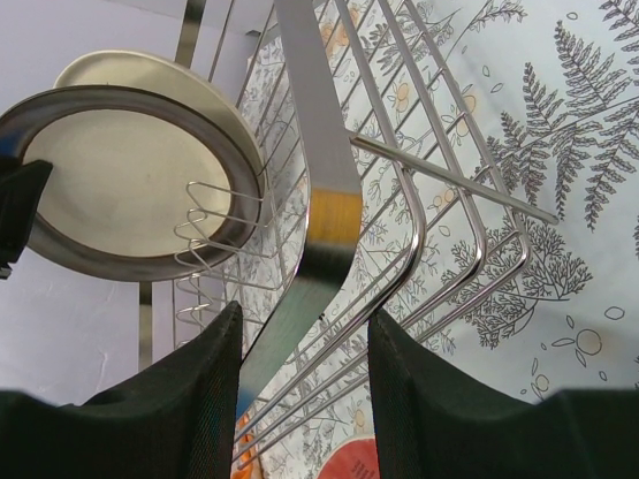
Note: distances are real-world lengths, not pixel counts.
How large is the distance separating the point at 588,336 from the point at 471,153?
9.8cm

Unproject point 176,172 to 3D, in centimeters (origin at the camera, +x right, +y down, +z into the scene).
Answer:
(-12.1, -5.7, 38.4)

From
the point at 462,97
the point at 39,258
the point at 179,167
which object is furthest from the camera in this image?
the point at 39,258

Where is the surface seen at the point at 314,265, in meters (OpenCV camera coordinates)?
(-0.001, 0.006, 0.105)

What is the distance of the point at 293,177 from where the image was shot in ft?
1.359

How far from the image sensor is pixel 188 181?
0.390 m

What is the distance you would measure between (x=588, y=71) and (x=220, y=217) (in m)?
0.315

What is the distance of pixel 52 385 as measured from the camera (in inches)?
22.88

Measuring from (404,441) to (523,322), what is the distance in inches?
5.02

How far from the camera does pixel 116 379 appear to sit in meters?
0.615

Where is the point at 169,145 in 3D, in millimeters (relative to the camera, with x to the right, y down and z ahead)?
(-121, -75, 365)

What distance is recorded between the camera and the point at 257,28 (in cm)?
59.0

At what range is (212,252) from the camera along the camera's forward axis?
448 mm

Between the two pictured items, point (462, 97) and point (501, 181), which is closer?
point (501, 181)

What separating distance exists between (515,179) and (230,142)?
23.2cm

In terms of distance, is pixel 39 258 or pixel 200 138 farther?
pixel 39 258

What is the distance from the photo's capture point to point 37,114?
0.325 meters

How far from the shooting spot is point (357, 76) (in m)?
0.320

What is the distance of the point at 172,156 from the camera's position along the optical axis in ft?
1.222

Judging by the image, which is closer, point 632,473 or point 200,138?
point 632,473

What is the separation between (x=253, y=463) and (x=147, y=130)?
32.1 centimetres

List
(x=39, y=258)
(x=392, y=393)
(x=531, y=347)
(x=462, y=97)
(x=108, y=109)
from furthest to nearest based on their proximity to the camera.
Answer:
(x=39, y=258) > (x=108, y=109) > (x=462, y=97) > (x=531, y=347) > (x=392, y=393)

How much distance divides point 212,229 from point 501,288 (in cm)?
29.6
